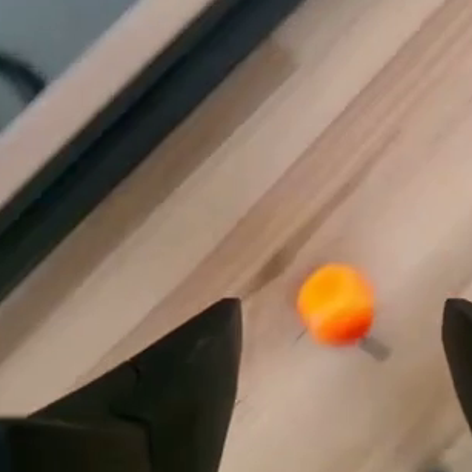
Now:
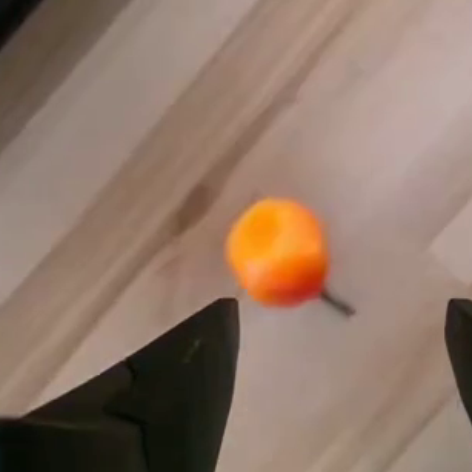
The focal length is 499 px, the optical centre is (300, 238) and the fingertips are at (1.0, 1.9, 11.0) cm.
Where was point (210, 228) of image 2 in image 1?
[282, 287]
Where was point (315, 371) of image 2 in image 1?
[356, 400]
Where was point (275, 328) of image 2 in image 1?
[330, 364]
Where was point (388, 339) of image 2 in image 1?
[415, 377]
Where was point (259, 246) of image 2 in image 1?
[324, 297]
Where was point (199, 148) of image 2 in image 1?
[277, 230]
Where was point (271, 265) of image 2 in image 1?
[332, 312]
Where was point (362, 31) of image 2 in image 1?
[403, 147]
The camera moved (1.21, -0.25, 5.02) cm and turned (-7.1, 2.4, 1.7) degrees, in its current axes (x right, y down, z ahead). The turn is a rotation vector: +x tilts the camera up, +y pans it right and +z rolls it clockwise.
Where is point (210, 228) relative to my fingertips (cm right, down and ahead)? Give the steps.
Match in image 1: (282, 287)
Lens distortion: small
Without the rotation = (282, 287) rotated by (7.1, -2.4, -1.7) degrees = (262, 226)
Disparity in x = 262 - 210 = 52 px
Pixels from centre = 262 - 300 = -38 px
Depth = (focal length * move right - pixels from centre * move ahead) / disparity = (499 * 1.21 - (-38) * 5.02) / 52 = (603.79 - (-190.76)) / 52 = 794.55 / 52 = 15.3 cm
Right of the camera = (x - centre x) * depth / focal length = (210 - 300) * 15.3 / 499 = -2.8 cm
Down from the camera = (y - centre y) * depth / focal length = (228 - 238) * 15.3 / 499 = -0.3 cm
From the fingertips = (right, down, depth) - fingertips = (-2.8, -0.3, 15.3) - (1.0, 1.9, 11.0) = (-3.8, -2.2, 4.3) cm
Between the fingers? no
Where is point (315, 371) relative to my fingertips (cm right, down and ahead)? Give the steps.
Match in image 1: (356, 400)
Lens distortion: small
Without the rotation = (356, 400) rotated by (7.1, -2.4, -1.7) degrees = (337, 332)
Disparity in y = 332 - 371 = -39 px
Pixels from centre = 332 - 238 = 94 px
Depth = (focal length * move down - pixels from centre * move ahead) / disparity = (499 * (-0.25) - 94 * 5.02) / (-39) = (-124.75 - 471.88) / (-39) = -596.63 / (-39) = 15.3 cm
Right of the camera = (x - centre x) * depth / focal length = (315 - 300) * 15.3 / 499 = 0.5 cm
Down from the camera = (y - centre y) * depth / focal length = (371 - 238) * 15.3 / 499 = 4.1 cm
From the fingertips = (right, down, depth) - fingertips = (0.5, 4.1, 15.3) - (1.0, 1.9, 11.0) = (-0.5, 2.2, 4.3) cm
Between the fingers? no
